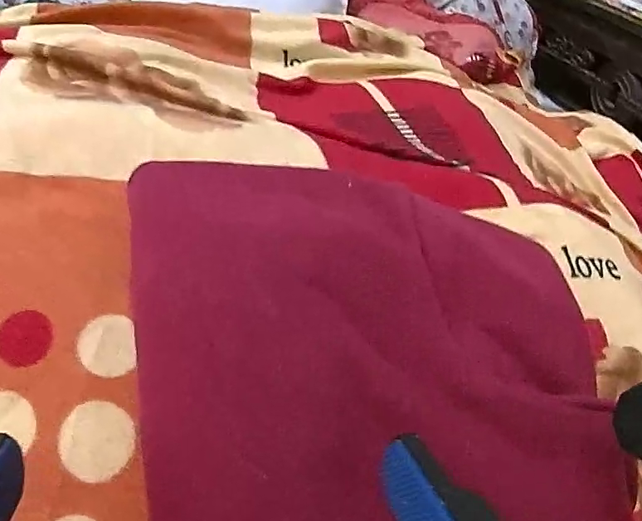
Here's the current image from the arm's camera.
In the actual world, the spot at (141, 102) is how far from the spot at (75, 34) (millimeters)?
Close to 165 millimeters.

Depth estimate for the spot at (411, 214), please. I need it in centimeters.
Estimated at 22.9 centimeters.

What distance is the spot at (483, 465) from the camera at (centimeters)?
Close to 14.4 centimeters.

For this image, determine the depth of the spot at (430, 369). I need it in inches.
Close to 6.6 inches.

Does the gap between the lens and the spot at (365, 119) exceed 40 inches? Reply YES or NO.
NO

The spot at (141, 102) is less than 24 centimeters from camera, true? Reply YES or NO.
NO

